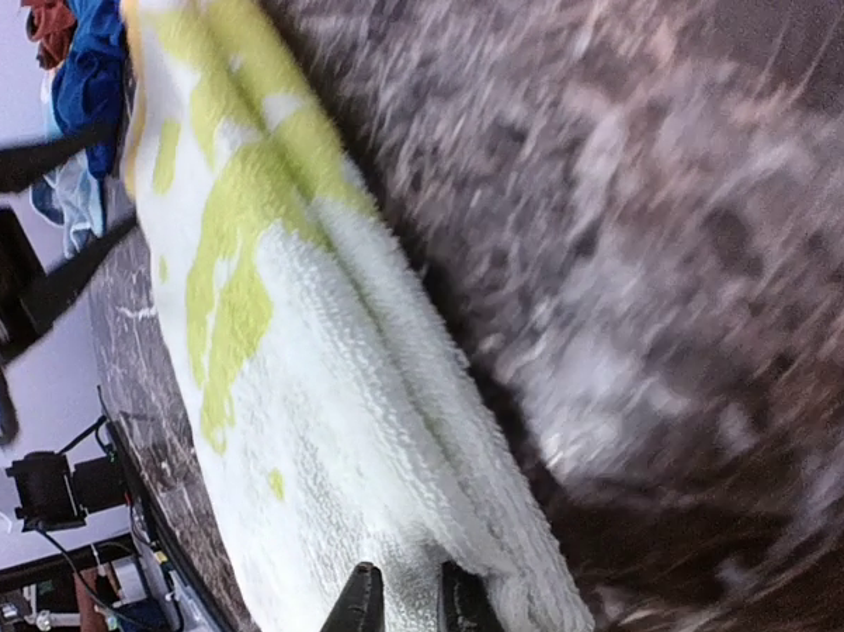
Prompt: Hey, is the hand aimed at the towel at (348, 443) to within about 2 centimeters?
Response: nope

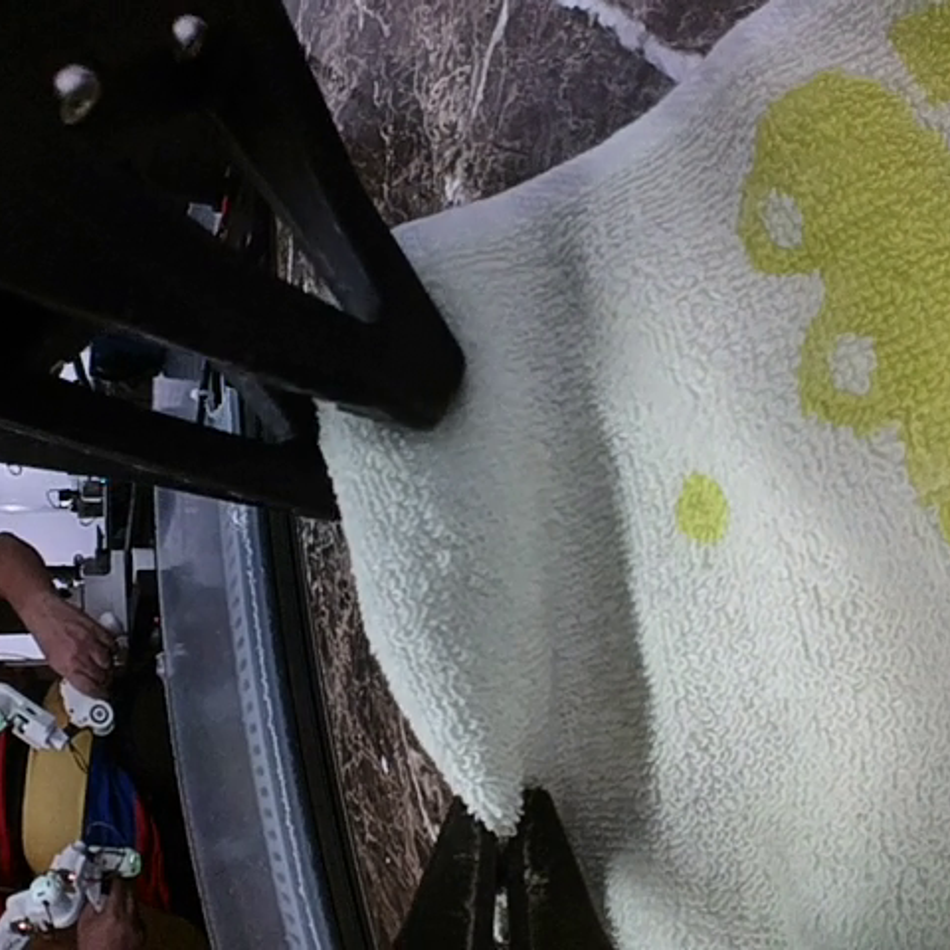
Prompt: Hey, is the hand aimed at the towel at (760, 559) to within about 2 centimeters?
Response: nope

